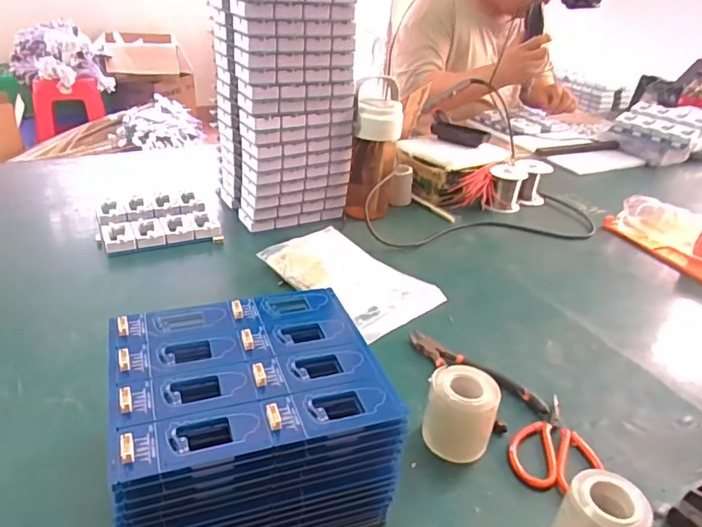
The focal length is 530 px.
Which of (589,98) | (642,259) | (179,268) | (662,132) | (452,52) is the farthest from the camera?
(589,98)

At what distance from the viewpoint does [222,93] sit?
2.597 ft

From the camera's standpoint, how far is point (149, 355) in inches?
15.23

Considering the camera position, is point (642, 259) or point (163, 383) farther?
point (642, 259)

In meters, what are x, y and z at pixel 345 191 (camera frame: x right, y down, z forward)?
(-0.010, -0.117, 0.861)

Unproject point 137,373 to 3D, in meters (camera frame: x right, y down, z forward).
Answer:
(-0.152, 0.078, 0.369)

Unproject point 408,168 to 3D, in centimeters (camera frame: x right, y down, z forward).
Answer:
(9.8, -16.4, 91.8)

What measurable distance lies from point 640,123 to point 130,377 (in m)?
1.26

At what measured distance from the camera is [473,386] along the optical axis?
0.47 meters

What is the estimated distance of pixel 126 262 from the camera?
71.8 centimetres

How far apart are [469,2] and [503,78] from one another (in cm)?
26.2

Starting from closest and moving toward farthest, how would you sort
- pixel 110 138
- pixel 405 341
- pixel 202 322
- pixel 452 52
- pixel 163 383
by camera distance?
pixel 163 383 < pixel 202 322 < pixel 405 341 < pixel 452 52 < pixel 110 138

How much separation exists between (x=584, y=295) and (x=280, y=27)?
0.54m

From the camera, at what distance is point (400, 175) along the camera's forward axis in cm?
91.2

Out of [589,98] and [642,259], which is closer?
[642,259]

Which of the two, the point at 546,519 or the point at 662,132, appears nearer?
the point at 546,519

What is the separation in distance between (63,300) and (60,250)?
0.14 metres

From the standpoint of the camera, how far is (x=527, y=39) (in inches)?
49.08

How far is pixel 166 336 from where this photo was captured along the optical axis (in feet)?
1.34

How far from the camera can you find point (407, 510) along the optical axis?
17.04 inches

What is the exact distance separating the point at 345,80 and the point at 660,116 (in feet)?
2.93

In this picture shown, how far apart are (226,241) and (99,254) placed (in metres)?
0.18

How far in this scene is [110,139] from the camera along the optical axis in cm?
259.9
